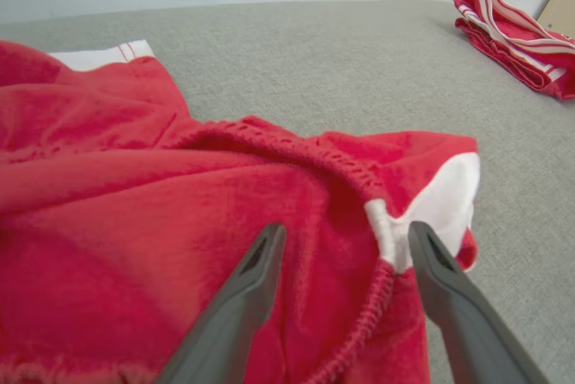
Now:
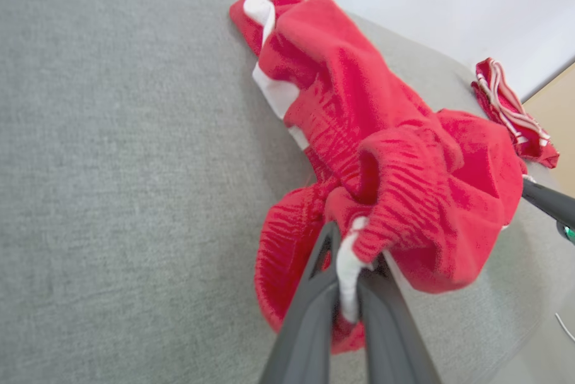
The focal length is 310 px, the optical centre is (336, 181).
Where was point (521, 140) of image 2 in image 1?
[555, 75]
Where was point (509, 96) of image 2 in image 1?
[515, 18]
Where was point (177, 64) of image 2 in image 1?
out of view
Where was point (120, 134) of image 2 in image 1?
out of view
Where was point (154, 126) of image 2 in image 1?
out of view
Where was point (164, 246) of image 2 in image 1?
out of view
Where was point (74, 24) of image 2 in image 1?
out of view
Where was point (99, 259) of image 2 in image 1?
out of view
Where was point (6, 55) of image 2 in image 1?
out of view
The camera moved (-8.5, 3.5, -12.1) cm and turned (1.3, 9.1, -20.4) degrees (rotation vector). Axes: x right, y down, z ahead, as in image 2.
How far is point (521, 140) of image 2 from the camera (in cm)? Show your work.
In image 1: (555, 75)
Lens distortion: too large to triangulate
Estimated depth ≈ 44.4 cm
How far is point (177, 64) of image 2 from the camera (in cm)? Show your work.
In image 1: out of view, so can't triangulate
Estimated depth ≈ 17.9 cm
